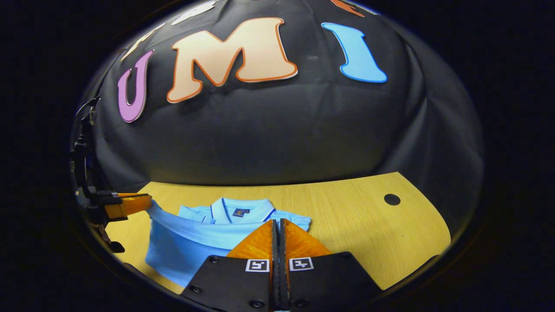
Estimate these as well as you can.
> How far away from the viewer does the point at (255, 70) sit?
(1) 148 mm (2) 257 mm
2
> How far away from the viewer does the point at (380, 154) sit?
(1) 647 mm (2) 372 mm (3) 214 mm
2
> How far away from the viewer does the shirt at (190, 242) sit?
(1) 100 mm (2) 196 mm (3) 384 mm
2
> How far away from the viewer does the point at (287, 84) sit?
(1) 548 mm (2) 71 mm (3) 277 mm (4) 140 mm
3
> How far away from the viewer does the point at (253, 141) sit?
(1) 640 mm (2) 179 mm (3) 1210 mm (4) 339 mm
4
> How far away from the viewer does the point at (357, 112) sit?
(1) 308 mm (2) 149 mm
1
